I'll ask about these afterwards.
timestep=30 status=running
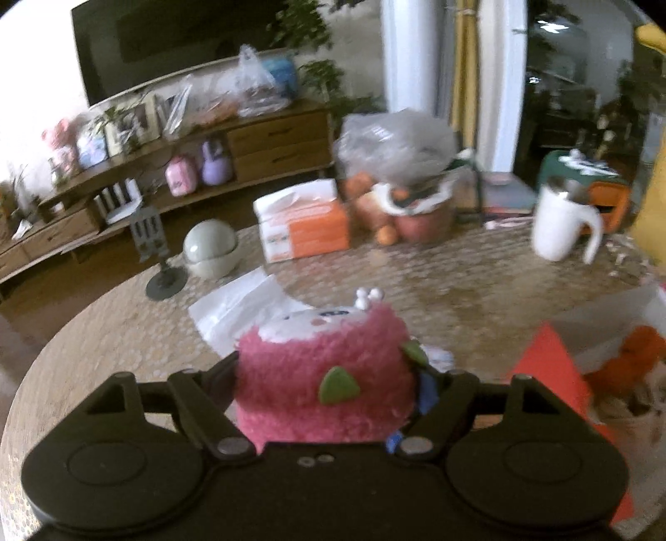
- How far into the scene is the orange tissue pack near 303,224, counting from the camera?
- 17.5 inches
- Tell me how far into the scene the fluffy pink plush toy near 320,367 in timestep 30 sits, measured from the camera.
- 4.2 inches
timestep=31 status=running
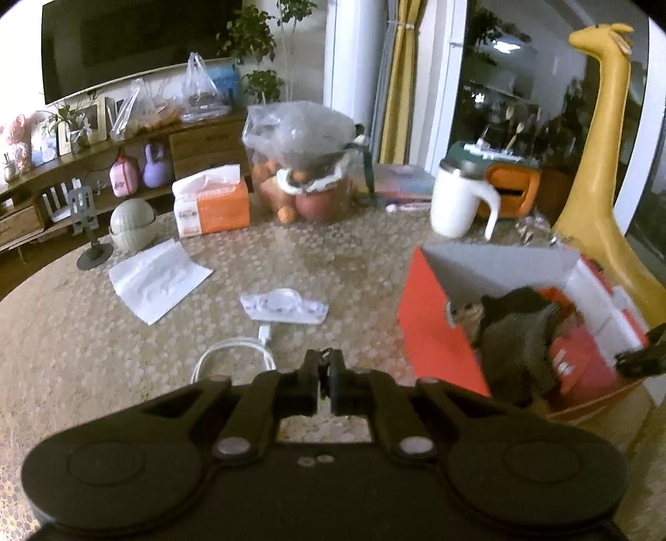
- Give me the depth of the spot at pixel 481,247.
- 12.7 inches
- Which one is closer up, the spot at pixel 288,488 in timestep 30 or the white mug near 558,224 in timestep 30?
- The spot at pixel 288,488 in timestep 30
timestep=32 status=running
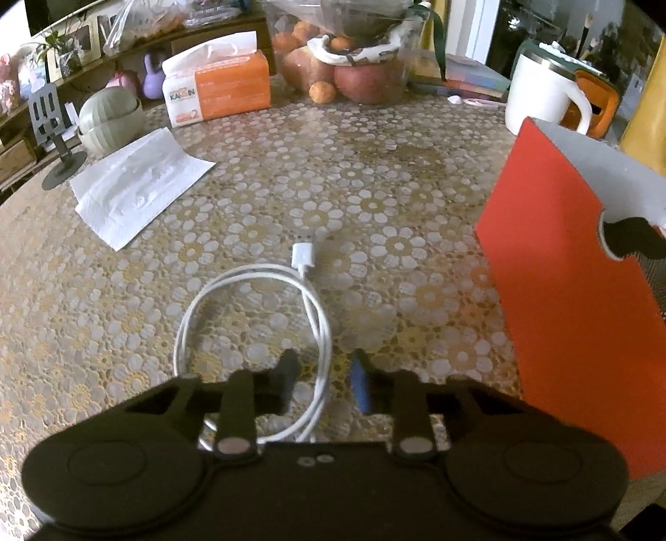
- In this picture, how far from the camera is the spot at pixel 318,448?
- 2.3 inches
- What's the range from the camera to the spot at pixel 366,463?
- 2.2 inches
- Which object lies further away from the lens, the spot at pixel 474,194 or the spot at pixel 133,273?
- The spot at pixel 474,194
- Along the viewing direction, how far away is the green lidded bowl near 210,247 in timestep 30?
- 16.6 inches
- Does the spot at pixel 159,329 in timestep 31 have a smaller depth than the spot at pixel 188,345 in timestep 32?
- No
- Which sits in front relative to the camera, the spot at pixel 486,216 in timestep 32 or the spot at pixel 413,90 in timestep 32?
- The spot at pixel 486,216 in timestep 32
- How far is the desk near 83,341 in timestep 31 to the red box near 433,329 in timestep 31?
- 16.8 inches
